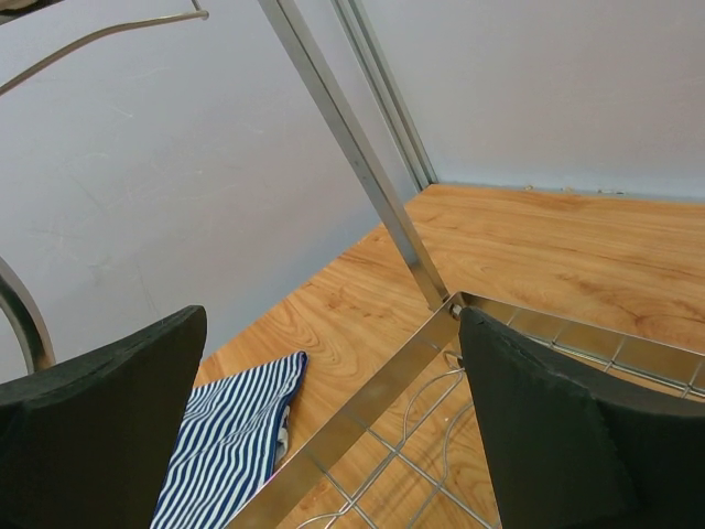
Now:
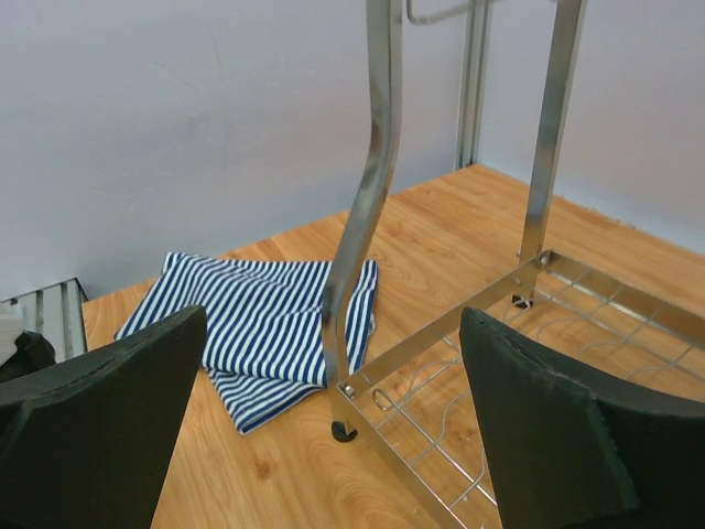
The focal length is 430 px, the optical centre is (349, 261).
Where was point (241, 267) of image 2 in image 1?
hidden
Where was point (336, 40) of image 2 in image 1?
[212, 131]
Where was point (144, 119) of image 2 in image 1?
[47, 286]
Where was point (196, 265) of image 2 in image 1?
hidden
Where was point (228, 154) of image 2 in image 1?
[148, 284]
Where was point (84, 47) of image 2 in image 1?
out of view
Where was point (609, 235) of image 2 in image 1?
[581, 218]
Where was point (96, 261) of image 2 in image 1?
hidden
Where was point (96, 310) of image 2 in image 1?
hidden
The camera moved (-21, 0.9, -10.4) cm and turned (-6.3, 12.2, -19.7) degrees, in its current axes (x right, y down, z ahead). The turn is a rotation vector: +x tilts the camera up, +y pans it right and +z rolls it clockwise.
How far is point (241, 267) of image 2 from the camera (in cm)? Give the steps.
Same point in image 1: hidden, so can't triangulate
Depth by eye ≈ 57.6 cm
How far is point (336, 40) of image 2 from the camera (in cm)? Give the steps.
Same point in image 1: (212, 131)
Lens distortion: small
Corrected for the turn = (212, 131) rotated by (6.3, -12.2, 19.7) degrees = (165, 2)
Disparity in x = 165 − 336 = -171 px
Pixels from centre = 165 − 349 = -184 px
Depth = (focal length × move right − pixels from centre × move ahead) ÷ disparity = (430 × (-21) − (-184) × (-10.4)) ÷ (-171) = (-9030 − 1913.6) ÷ (-171) = -10943.6 ÷ (-171) = 64.0 cm
